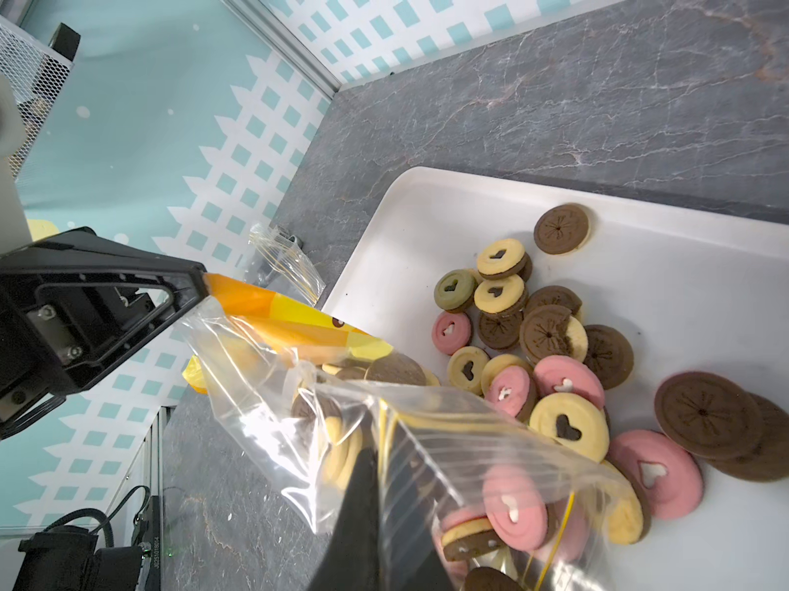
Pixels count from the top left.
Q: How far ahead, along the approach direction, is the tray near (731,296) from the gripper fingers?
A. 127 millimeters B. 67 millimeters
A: B.
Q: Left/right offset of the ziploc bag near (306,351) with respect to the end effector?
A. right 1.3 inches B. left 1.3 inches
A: B.
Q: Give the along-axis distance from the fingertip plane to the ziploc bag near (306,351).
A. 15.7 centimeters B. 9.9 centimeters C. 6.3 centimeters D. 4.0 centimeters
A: C.
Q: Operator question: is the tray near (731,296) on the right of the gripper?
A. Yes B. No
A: A.
